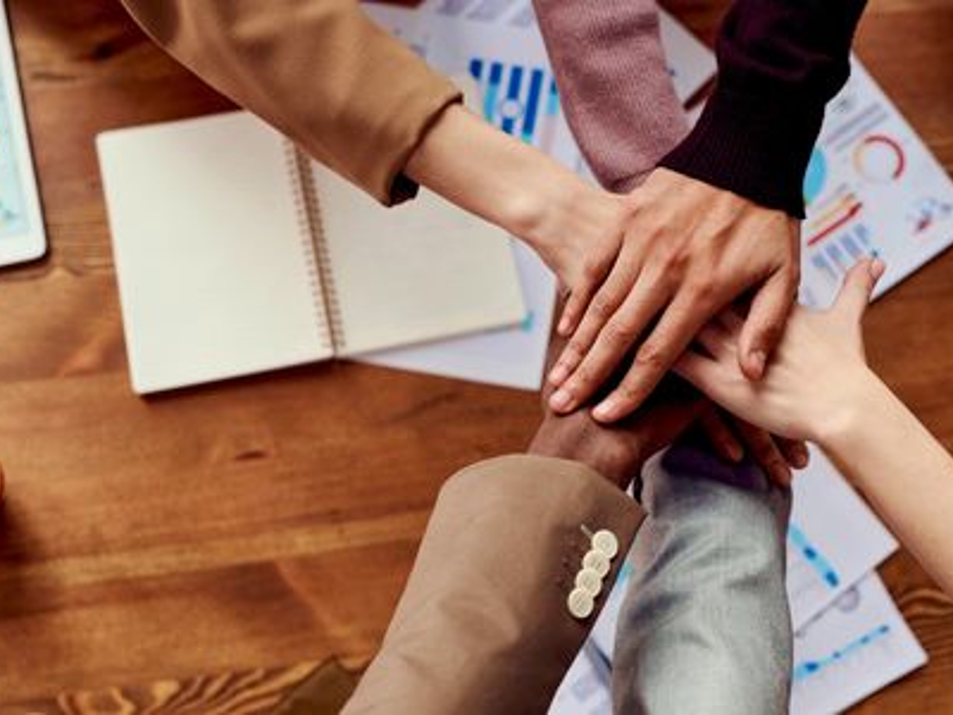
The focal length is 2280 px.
[request] From the camera's point of view, is point (480, 377) more than 100 cm away? Format: JSON
[reply] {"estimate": true}
[request] Distance of point (380, 156) from the lens? Report lengths in cm. A rough figure will do. Format: JSON
[reply] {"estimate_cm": 141}
[request] what is distance of point (503, 539) to the camera
Report lengths in cm. A rough figure will do. Format: JSON
[reply] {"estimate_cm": 128}
[request] Work out how far the spiral notebook is from the camera's viewpoint. Report lengths in cm. A rough figure will do. Format: JSON
[reply] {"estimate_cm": 155}
[request] How far is point (351, 303) from where the picture was taken? Report lengths in cm. A rough figure will do. Format: JSON
[reply] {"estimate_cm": 155}
